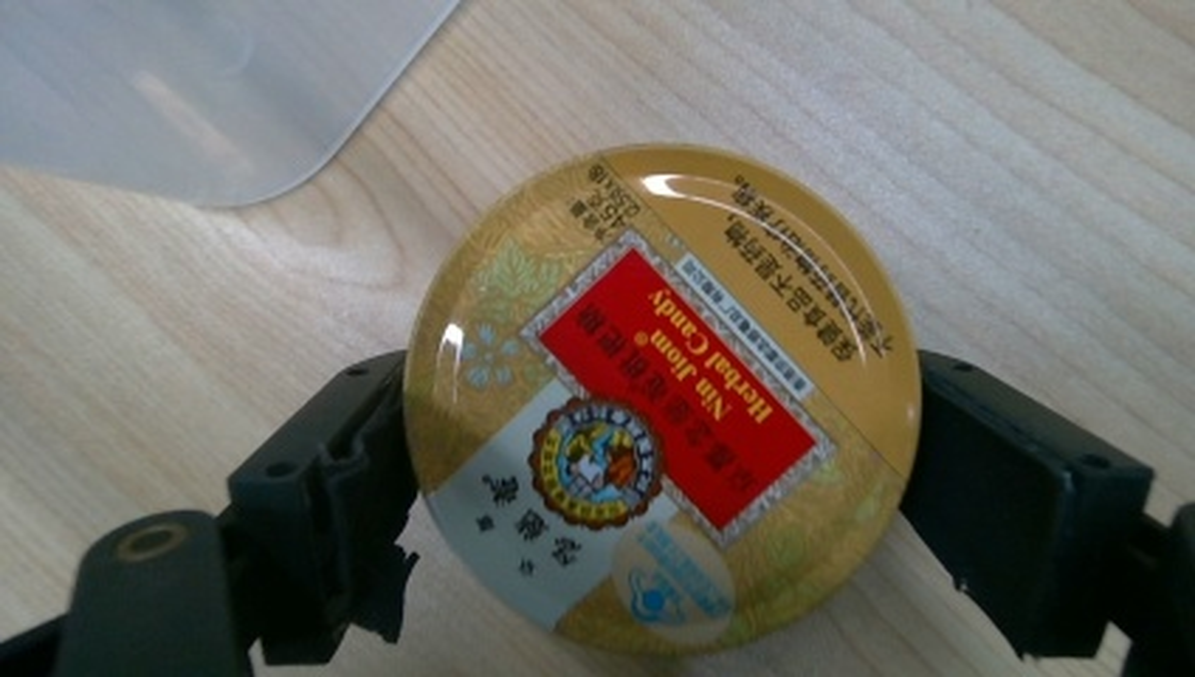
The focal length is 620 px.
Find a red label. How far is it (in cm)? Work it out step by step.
Location: (641, 351)
Edges: (585, 291), (768, 487)
Apparent size = √((768 − 585)² + (487 − 291)²) = 268 px
Actual size ≈ 3.6 cm
Distance from the camera = focal length × actual size / apparent size = 620 × 3.6 / 268 = 8.3 cm
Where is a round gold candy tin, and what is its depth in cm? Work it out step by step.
Location: (666, 387)
Edges: (407, 400), (917, 400)
Apparent size = 917 − 407 = 510 px
Actual size ≈ 6.2 cm
Distance from the camera = focal length × actual size / apparent size = 620 × 6.2 / 510 = 7.5 cm
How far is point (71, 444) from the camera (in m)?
0.112
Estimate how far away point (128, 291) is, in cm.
11.1
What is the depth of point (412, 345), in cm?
7.6
